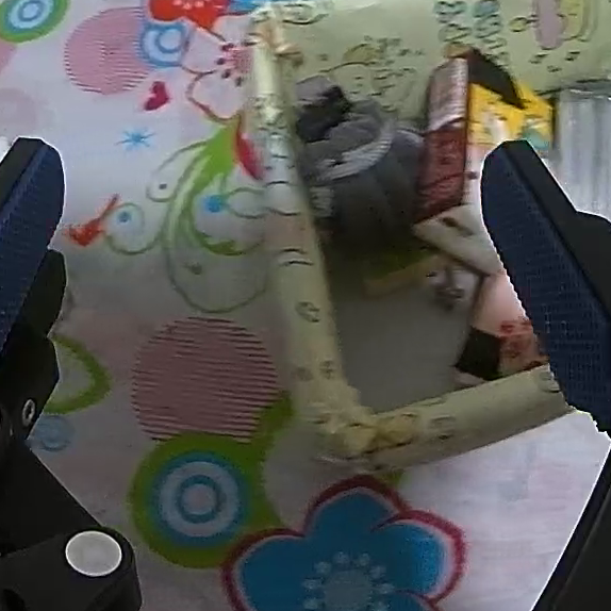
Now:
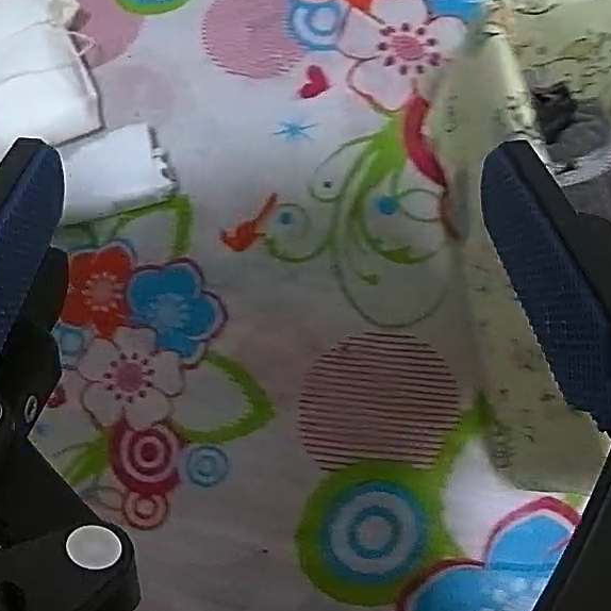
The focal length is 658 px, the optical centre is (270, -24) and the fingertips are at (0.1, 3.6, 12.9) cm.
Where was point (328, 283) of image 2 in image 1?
[159, 273]
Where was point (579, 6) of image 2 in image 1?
[350, 15]
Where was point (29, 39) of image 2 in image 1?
out of view
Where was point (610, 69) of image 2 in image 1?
[404, 72]
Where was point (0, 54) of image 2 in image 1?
out of view
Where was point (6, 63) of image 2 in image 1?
out of view
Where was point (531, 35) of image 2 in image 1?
[301, 44]
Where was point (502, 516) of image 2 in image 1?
[323, 490]
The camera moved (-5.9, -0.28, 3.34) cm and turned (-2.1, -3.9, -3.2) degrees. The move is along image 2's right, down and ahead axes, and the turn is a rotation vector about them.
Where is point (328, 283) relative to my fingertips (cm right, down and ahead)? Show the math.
In image 1: (159, 273)
Lens distortion: too large to triangulate
Estimated depth ≈ 23.3 cm
Right of the camera ≈ 2.2 cm
Down from the camera ≈ 11.8 cm
From the fingertips = (right, down, depth) - fingertips = (2.2, 11.8, 23.3) - (0.1, 3.6, 12.9) = (2.1, 8.2, 10.4) cm
Between the fingers? no
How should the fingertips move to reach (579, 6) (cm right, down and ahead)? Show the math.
In image 1: (350, 15)
Lens distortion: too large to triangulate
Estimated depth ≈ 20.2 cm
Right of the camera ≈ 10.3 cm
Down from the camera ≈ 1.0 cm
From the fingertips = (right, down, depth) - fingertips = (10.3, 1.0, 20.2) - (0.1, 3.6, 12.9) = (10.2, -2.6, 7.3) cm
Between the fingers? no
